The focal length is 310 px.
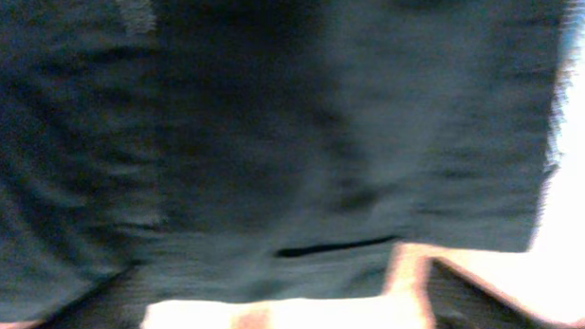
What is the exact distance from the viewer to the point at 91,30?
0.120 m

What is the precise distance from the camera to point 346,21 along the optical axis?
0.107 metres

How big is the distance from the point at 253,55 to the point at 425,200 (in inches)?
4.36

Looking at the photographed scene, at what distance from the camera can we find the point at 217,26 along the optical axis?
4.45 inches

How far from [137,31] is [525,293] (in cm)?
26.4

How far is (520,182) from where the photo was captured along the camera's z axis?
14.3 centimetres

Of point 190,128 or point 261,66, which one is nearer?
point 261,66

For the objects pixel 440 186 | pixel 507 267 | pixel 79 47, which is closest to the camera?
pixel 79 47

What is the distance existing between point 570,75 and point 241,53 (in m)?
0.120

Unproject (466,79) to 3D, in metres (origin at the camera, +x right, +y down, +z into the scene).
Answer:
(0.065, -0.032, 0.115)

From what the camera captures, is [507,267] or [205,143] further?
[507,267]

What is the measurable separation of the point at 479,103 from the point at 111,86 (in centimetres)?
15.7

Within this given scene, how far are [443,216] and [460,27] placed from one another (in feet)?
0.323

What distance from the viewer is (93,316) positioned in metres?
0.064

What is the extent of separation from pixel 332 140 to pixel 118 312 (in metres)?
0.102

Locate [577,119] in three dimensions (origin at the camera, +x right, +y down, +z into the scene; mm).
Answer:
(112, -17, 120)

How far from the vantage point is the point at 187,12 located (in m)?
0.111

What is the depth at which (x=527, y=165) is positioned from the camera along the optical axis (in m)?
0.136

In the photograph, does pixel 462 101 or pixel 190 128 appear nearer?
pixel 462 101

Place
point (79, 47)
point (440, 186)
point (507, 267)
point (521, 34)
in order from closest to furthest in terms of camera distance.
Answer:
point (521, 34) < point (79, 47) < point (440, 186) < point (507, 267)

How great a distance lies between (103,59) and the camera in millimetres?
127

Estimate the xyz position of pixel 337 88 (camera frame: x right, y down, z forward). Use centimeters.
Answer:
(1.8, -3.0, 12.4)

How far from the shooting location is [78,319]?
0.061 metres
